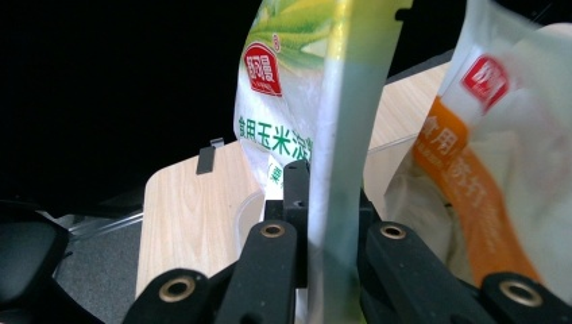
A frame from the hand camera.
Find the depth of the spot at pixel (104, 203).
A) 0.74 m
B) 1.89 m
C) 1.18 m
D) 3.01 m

C) 1.18 m

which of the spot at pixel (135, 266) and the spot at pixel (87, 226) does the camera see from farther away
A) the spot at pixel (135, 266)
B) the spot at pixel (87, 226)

B) the spot at pixel (87, 226)

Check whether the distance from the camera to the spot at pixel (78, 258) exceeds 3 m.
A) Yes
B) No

B) No

